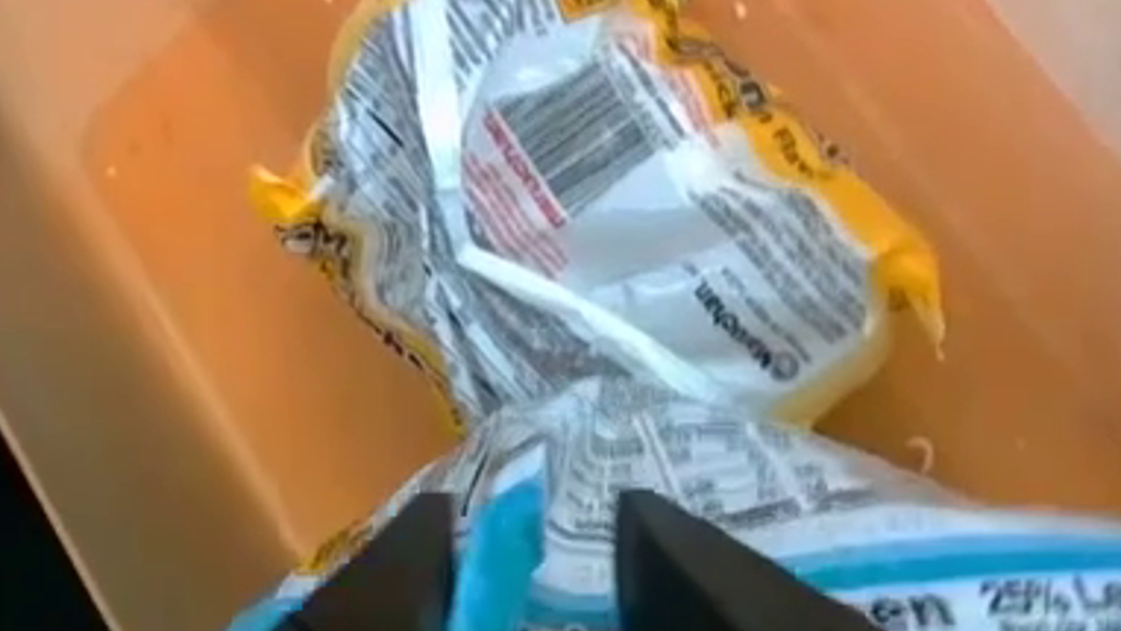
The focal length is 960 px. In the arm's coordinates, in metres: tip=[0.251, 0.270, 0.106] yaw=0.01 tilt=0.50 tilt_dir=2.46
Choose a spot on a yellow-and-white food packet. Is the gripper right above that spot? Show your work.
Yellow-and-white food packet: pixel (614, 186)
Spot straight below the gripper: (555, 544)
Error right in the image ≈ -0.011 m, after correcting for the viewing angle (in raw pixels, the point is right of the landing spot)
Error up in the image ≈ 0.051 m
Image right, in the arm's axes = (cos(yaw), sin(yaw)) = (cos(0.01), sin(0.01)) = (1.000, 0.010)
Image up, in the arm's axes = (-sin(yaw), cos(yaw)) = (-0.010, 1.000)
Move = error right × image right + error up × image up = -0.011 × (1.000, 0.010) + 0.051 × (-0.010, 1.000) = (-0.012, 0.051) m
Goal = tip + move = (0.251, 0.270) + (-0.012, 0.051) = (0.239, 0.321) m
Distance to move = √((-0.012)² + 0.051²) = 0.052 m
Lined up (within 0.02 m)? 0.052 ≥ 0.02, so no
